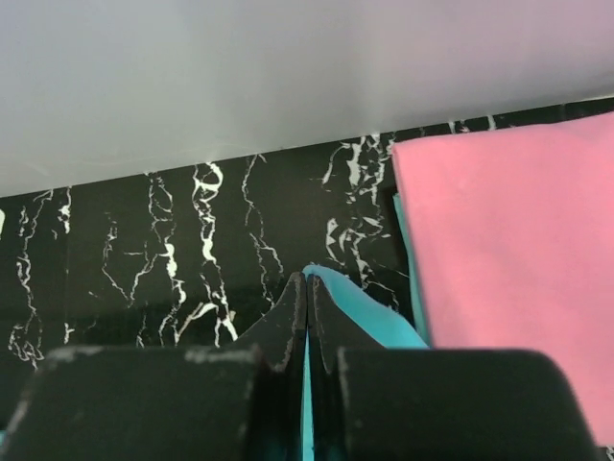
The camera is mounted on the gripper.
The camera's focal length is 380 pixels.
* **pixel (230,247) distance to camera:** 31.4 centimetres
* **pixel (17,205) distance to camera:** 34.1 centimetres
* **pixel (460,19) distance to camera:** 20.9 centimetres
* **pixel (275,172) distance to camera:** 32.7 centimetres
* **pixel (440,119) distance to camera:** 31.7 centimetres
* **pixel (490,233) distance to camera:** 25.5 centimetres
